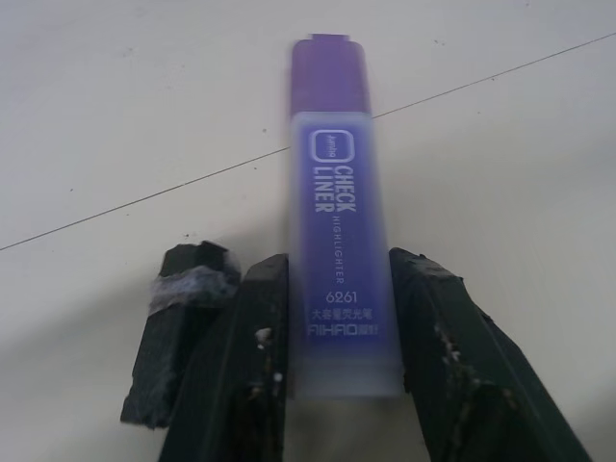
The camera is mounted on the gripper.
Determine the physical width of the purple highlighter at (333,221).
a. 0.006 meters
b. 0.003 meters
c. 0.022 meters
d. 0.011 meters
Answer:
c. 0.022 meters
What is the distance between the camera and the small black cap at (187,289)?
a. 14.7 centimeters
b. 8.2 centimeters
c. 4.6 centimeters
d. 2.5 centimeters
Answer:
b. 8.2 centimeters
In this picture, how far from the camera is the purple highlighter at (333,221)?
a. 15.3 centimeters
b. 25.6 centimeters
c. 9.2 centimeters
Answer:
c. 9.2 centimeters
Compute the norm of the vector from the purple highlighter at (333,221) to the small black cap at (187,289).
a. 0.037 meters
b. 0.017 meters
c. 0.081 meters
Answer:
a. 0.037 meters
